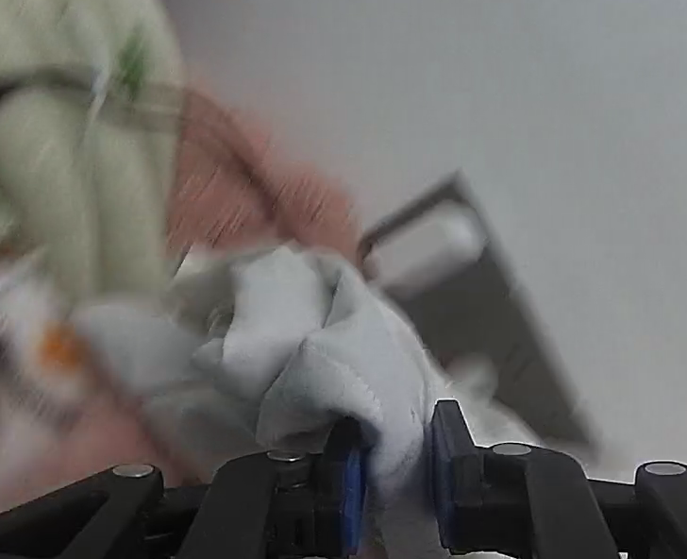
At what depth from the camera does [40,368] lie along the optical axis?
213 mm

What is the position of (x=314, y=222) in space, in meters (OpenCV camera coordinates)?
(-0.019, -0.038, 0.465)

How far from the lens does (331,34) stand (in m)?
0.53

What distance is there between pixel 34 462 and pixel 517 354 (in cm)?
29.9

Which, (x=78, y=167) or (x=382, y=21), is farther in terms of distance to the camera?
(x=382, y=21)

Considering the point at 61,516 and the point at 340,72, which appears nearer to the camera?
the point at 61,516

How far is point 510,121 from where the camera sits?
439mm

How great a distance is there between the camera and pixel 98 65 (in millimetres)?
319

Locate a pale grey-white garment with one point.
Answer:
[299, 342]

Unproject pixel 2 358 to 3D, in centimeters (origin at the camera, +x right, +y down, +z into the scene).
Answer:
(-10.9, 2.6, 20.5)

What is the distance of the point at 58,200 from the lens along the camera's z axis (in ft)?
0.87

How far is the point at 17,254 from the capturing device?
0.23m

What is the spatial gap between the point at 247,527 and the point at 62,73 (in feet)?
0.85

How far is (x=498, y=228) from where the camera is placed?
43.4 cm

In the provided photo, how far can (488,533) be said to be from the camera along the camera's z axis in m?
0.10

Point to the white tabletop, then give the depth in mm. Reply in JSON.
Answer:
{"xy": [677, 21], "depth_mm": 383}

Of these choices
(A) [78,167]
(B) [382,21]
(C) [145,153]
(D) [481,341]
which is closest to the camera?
(A) [78,167]

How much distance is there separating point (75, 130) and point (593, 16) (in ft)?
1.07

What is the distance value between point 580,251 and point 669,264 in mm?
55
